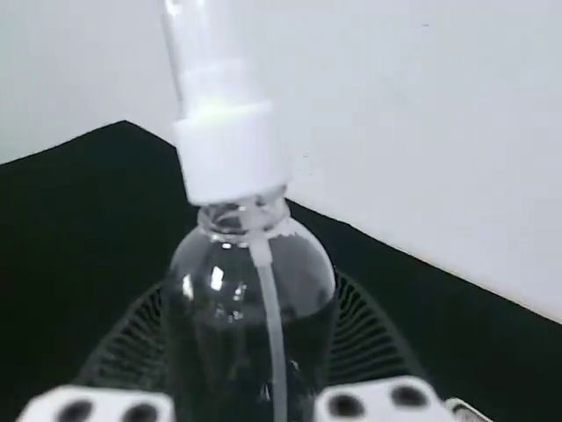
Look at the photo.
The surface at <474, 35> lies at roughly 24.5 centimetres from the camera.
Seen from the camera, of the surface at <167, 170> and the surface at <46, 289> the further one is the surface at <167, 170>.
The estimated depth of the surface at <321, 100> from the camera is 32.0 centimetres.
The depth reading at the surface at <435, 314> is 26.1 centimetres.
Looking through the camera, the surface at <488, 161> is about 27.4 centimetres away.
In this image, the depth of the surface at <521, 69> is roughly 24.1 centimetres.
